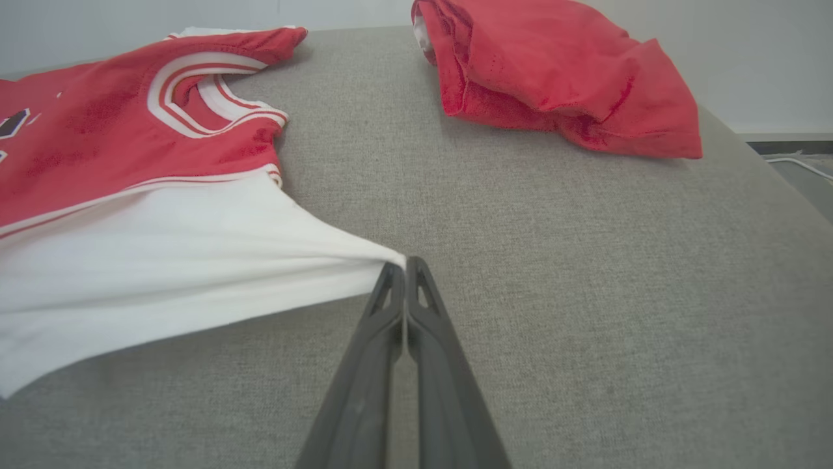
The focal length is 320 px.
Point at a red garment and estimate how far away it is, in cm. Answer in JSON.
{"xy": [548, 70], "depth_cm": 16.6}
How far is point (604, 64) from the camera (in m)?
0.177
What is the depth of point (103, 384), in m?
0.116
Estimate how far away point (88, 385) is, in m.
0.115
